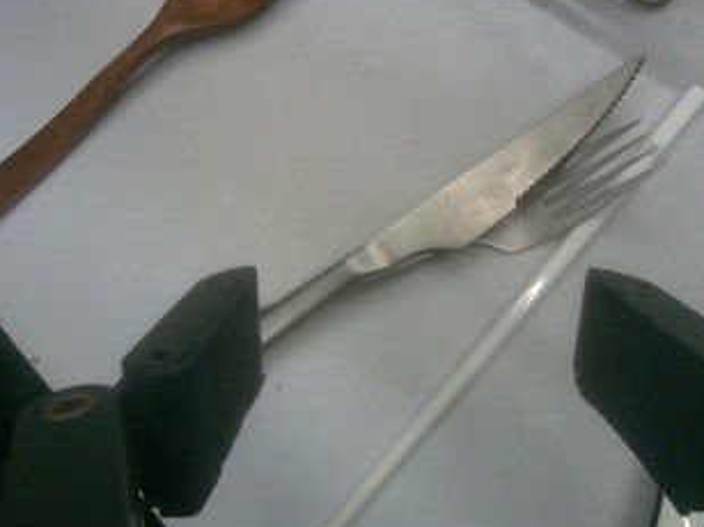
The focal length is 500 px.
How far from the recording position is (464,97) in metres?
0.196

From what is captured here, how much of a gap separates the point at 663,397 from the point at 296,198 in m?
0.145

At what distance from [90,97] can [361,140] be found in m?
0.111

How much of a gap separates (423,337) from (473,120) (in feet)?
0.286

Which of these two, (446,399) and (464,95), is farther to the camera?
(464,95)

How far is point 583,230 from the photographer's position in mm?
176

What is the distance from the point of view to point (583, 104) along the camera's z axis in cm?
17.1

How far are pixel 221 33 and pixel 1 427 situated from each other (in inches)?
8.01

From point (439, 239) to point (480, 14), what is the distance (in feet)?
0.342

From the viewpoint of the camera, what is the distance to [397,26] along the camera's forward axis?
208 millimetres

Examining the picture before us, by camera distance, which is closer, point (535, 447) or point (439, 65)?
point (535, 447)

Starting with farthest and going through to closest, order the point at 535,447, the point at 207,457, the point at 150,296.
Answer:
1. the point at 150,296
2. the point at 535,447
3. the point at 207,457

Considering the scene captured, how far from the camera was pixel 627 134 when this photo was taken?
0.603 feet

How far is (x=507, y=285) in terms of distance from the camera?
17.5 cm

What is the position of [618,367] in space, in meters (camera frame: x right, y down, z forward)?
(0.046, 0.018, 0.084)

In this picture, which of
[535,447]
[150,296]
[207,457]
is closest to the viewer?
[207,457]

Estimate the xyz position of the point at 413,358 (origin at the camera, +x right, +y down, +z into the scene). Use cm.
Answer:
(2.2, 3.3, 17.2)

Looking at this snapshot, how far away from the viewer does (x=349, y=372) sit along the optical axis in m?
0.173

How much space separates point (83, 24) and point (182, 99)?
65 millimetres

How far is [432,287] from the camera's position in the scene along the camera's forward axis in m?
0.177

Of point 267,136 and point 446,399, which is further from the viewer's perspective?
point 267,136

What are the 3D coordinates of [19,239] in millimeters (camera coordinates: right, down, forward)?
(-132, -10, 202)

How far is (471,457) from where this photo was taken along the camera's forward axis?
162 millimetres
